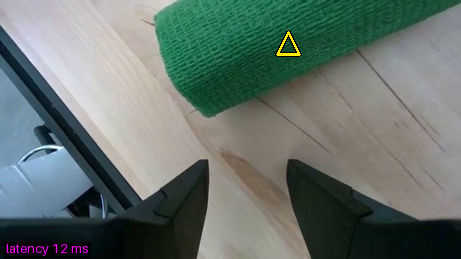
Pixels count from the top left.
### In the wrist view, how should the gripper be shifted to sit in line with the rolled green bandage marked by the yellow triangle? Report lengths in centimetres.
right: 0.8 and up: 5.5

